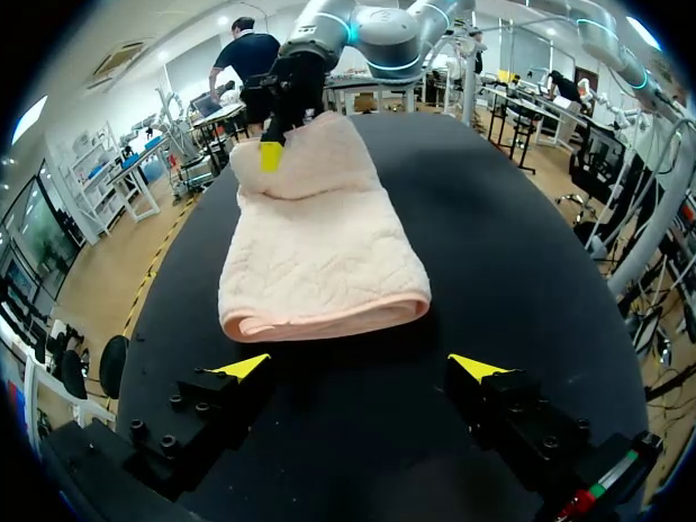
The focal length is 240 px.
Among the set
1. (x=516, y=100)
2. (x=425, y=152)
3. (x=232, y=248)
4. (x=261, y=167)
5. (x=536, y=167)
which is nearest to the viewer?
(x=232, y=248)

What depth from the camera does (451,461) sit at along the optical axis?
118mm

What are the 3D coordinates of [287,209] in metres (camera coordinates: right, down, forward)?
(-0.073, -0.061, 0.275)

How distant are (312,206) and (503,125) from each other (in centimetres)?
289.7

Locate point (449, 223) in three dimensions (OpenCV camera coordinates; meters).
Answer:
(0.131, -0.050, 0.288)

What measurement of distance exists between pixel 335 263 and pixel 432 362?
0.119m

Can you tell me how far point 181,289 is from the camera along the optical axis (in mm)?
262

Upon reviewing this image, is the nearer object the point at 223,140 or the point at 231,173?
the point at 231,173

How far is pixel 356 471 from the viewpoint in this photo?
0.124 m

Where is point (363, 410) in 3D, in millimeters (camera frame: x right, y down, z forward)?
(11, 115, 159)

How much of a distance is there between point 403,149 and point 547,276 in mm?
365

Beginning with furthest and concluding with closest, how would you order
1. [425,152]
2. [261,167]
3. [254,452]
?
[425,152] > [261,167] > [254,452]

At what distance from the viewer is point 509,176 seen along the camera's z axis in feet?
1.192

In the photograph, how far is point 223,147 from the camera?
6.469 feet

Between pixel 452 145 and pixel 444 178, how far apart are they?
16.9 centimetres

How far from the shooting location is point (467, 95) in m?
1.766

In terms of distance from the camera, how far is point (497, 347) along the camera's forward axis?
176 mm

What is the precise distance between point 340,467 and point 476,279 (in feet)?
0.720

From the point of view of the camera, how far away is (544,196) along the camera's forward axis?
12.54 inches

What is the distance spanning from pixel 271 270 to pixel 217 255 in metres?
0.142

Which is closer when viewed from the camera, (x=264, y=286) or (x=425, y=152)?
(x=264, y=286)

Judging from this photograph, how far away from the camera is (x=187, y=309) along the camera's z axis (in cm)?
23.9

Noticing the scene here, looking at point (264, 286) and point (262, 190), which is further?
point (262, 190)
